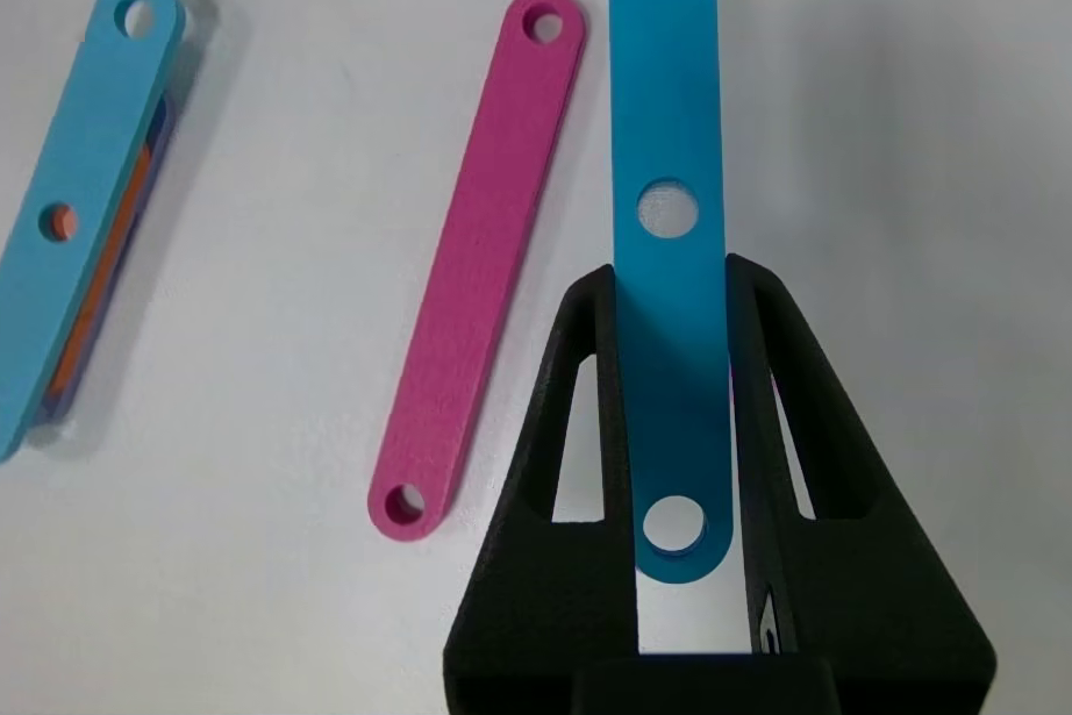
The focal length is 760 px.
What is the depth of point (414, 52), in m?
0.18
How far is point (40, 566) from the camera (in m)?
0.18
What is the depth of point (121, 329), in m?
0.18
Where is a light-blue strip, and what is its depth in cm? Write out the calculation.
Location: (669, 126)
Opposite edges: (614, 239), (725, 236)
Size in pixels = sqrt((725 - 614)^2 + (239 - 236)^2) = 111 px
True size: about 1.8 cm
Depth = focal length * true size / size in pixels = 760 * 1.8 / 111 = 12.3 cm
